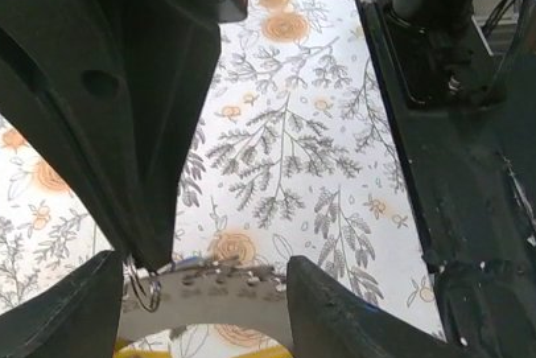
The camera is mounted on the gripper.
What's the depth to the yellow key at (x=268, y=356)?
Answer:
28.4 cm
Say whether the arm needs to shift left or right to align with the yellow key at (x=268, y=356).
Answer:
right
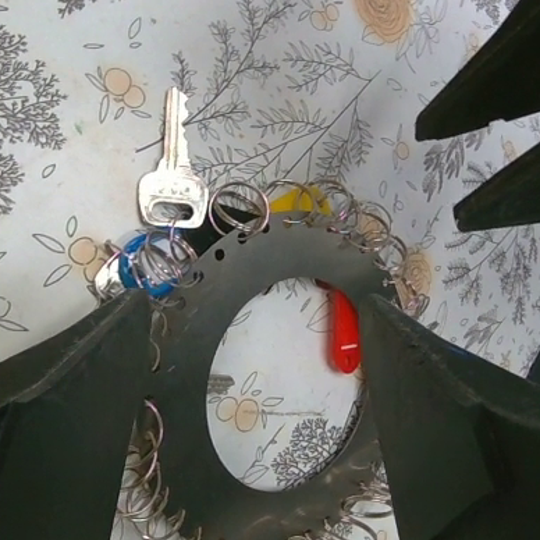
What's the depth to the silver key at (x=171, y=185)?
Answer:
20.2 cm
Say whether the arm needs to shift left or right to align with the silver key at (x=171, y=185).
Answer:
left
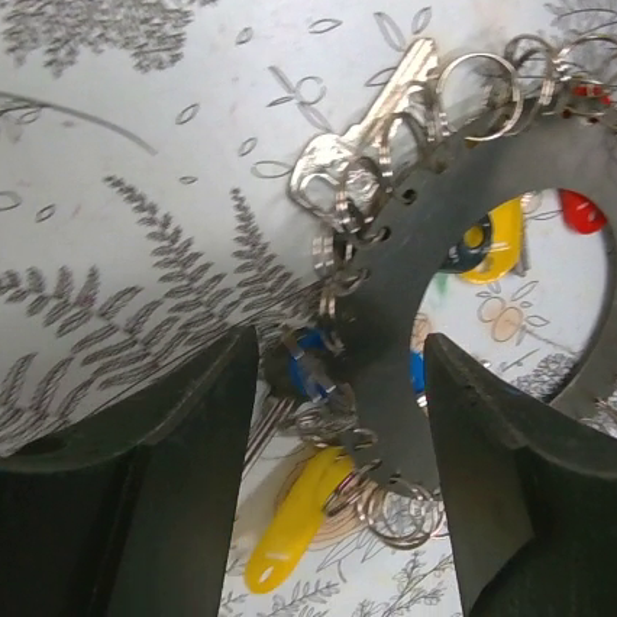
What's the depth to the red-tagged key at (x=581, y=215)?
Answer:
18.4 cm
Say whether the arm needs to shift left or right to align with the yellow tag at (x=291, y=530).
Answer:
left
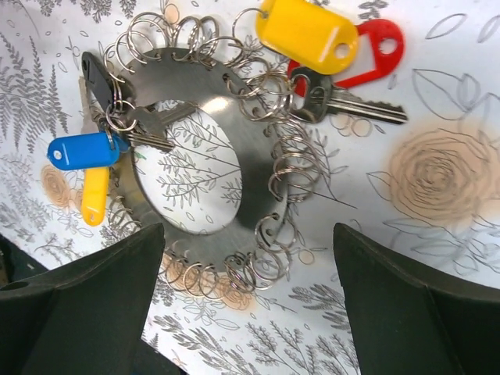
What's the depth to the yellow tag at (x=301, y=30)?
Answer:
12.7 cm
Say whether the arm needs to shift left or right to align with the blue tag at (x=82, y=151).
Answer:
left
